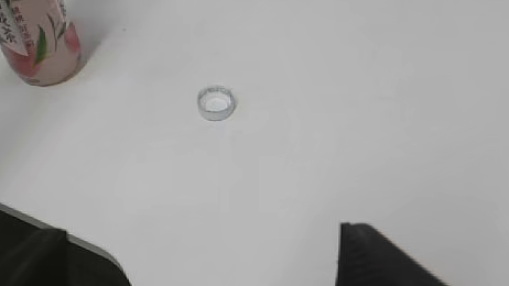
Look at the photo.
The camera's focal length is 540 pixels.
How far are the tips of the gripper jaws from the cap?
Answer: About 32.8 centimetres.
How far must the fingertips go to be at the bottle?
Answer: About 32.8 centimetres.
